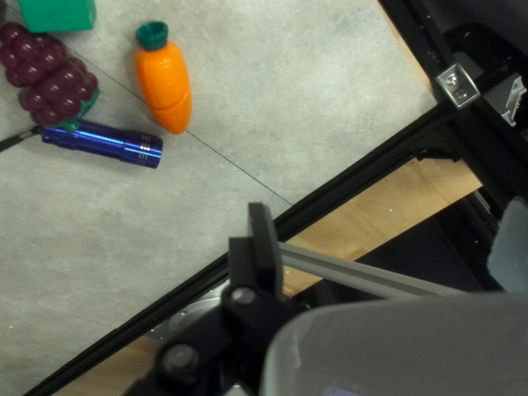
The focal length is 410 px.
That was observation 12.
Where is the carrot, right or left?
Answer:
left
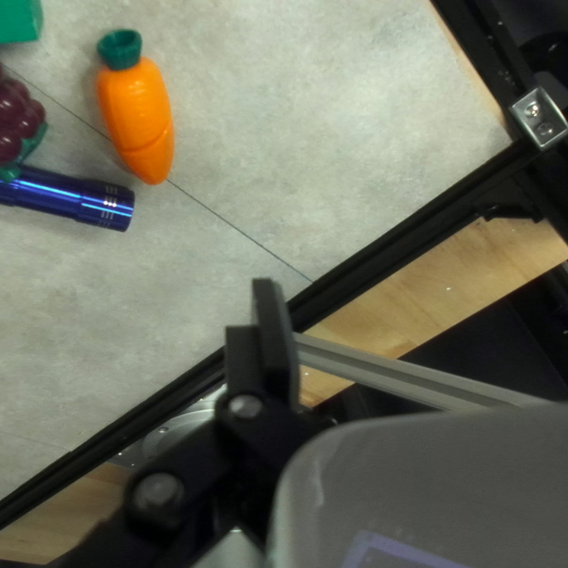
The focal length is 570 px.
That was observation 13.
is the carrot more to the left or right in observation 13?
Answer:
left
